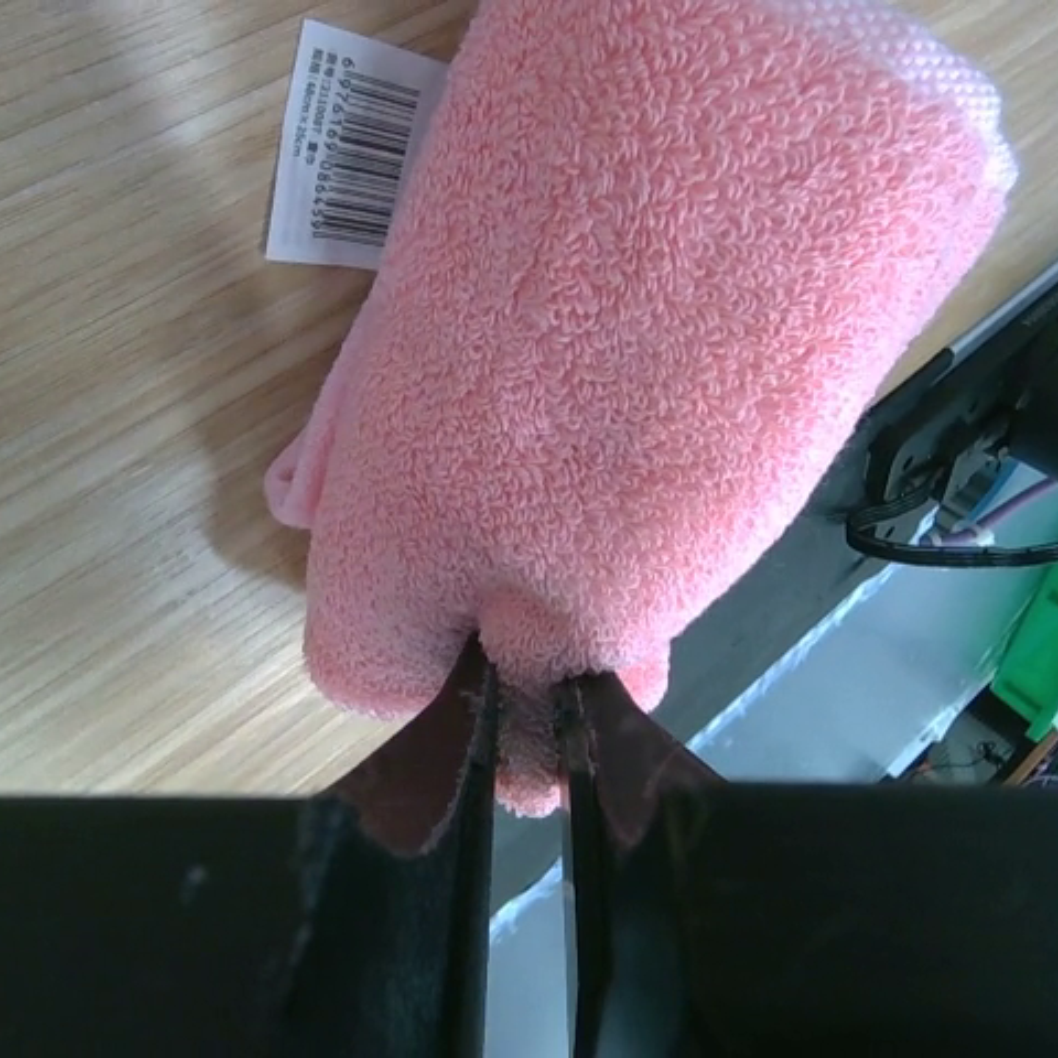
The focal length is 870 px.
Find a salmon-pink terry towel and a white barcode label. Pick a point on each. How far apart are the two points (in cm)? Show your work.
Salmon-pink terry towel: pixel (688, 219), depth ≈ 9.9 cm
White barcode label: pixel (364, 98), depth ≈ 11.6 cm
Gap in the image plane ≈ 4.7 cm
Depth gap = 11.6 - 9.9 = 1.7 cm
Total distance = √(gap in the image plane² + depth gap²) = √(4.7² + 1.7²) = 5.0 cm
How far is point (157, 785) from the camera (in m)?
0.167
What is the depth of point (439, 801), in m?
0.074
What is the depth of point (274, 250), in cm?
12.1
